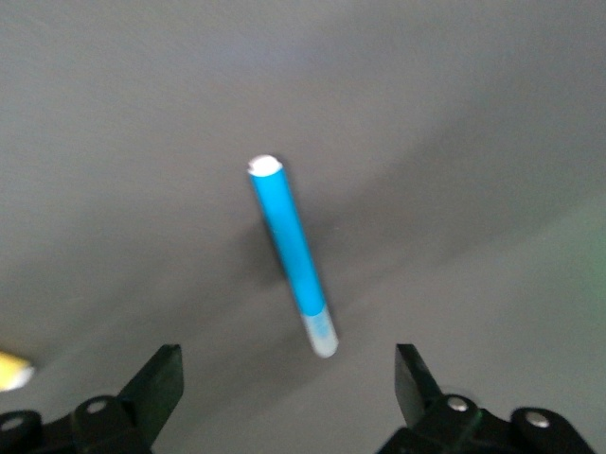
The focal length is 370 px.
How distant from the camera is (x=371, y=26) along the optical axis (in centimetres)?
17.1

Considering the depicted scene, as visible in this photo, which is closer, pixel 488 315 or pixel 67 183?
pixel 67 183

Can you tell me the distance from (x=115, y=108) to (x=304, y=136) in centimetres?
9.0

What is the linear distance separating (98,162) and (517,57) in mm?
219

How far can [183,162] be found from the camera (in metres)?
0.182

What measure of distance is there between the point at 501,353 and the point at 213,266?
0.234 meters

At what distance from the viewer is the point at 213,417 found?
0.261 meters

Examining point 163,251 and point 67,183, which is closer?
point 67,183

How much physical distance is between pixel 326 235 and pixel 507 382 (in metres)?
0.220

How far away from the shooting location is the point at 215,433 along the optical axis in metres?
0.268

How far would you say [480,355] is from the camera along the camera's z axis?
28.3 centimetres

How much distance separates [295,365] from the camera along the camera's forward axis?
9.98 inches

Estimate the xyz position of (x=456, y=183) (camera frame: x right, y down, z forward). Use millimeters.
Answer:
(89, -27, 215)

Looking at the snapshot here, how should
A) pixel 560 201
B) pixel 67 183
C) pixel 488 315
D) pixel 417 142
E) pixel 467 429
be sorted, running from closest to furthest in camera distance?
1. pixel 467 429
2. pixel 67 183
3. pixel 417 142
4. pixel 560 201
5. pixel 488 315

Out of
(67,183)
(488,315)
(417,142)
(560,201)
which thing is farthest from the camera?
(488,315)

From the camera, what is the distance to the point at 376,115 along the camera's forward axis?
190 mm

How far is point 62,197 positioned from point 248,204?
0.300 feet

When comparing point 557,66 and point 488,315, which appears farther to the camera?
point 488,315

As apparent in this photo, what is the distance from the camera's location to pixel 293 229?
0.198 meters

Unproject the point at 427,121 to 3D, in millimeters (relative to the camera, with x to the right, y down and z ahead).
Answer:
(65, -57, 196)

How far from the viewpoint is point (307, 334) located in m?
0.244

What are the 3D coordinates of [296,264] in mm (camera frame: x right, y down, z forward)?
(-5, 20, 208)

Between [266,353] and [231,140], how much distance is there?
0.142 meters
